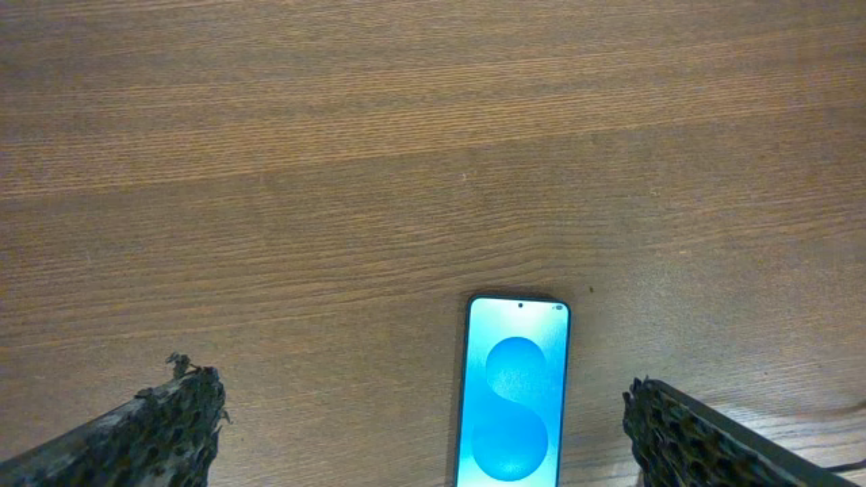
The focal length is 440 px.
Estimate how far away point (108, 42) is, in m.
0.299
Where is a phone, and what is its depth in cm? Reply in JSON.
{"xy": [516, 359], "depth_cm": 31.7}
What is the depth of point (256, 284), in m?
0.307
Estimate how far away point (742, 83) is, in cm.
35.5
